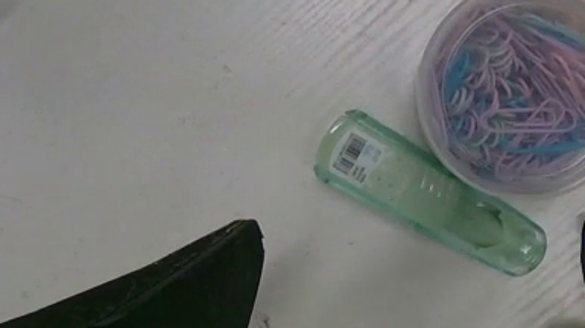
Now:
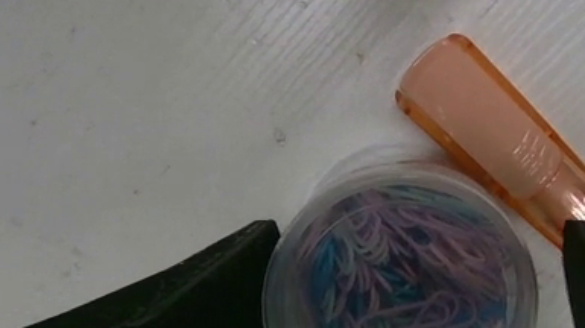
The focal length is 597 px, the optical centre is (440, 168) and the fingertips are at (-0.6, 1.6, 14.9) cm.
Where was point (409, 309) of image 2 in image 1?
[523, 112]
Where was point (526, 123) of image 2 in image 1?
out of view
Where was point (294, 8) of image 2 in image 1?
out of view
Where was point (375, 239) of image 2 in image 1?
[502, 50]
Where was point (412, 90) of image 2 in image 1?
out of view
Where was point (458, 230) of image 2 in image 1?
[570, 52]
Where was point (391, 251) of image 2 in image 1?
[513, 65]
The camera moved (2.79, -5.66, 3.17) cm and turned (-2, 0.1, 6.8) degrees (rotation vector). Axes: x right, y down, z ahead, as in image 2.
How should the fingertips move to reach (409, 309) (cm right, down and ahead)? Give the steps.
Match in image 1: (523, 112)
Lens distortion: small
Without the rotation = (523, 112) rotated by (2, -0.1, -6.8) degrees = (514, 82)
Disparity in y = 82 − 309 = -227 px
Pixels from centre = 82 − 168 = -86 px
Depth = (focal length × move down − pixels from centre × move ahead) / disparity = (597 × (-5.66) − (-86) × 3.17) / (-227) = (-3379.02 − (-272.62)) / (-227) = -3106.4 / (-227) = 13.7 cm
Right of the camera = (x − centre x) × depth / focal length = (409 − 440) × 13.7 / 597 = -0.7 cm
Down from the camera = (y − centre y) × depth / focal length = (309 − 168) × 13.7 / 597 = 3.2 cm
Offset = (right, down, depth) − fingertips = (-0.7, 3.2, 13.7) − (-0.6, 1.6, 14.9) = (-0.1, 1.6, -1.2) cm
Would the fingertips close on that exact spot? yes
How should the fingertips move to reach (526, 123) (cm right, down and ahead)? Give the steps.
Match in image 1: out of view, so can't triangulate
Estimated depth ≈ 16.3 cm
Right of the camera = (x − centre x) × depth / focal length = (526 − 440) × 16.3 / 597 = 2.3 cm
Down from the camera = (y − centre y) × depth / focal length = (123 − 168) × 16.3 / 597 = -1.2 cm
Offset = (right, down, depth) − fingertips = (2.3, -1.2, 16.3) − (-0.6, 1.6, 14.9) = (2.9, -2.8, 1.4) cm
Would the fingertips close on that exact spot? no
